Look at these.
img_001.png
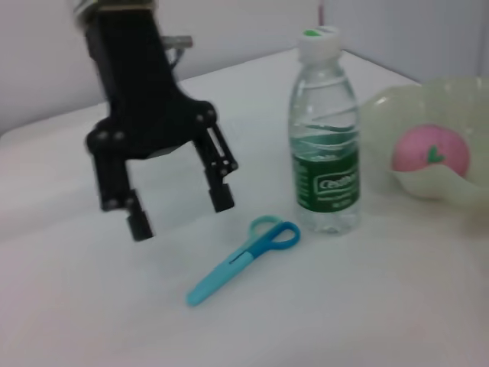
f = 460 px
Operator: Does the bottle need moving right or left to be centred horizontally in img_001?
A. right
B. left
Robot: B.
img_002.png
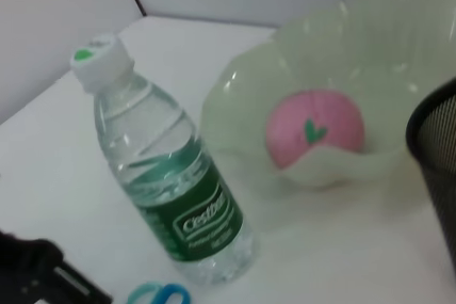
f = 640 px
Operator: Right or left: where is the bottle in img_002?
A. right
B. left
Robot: B.
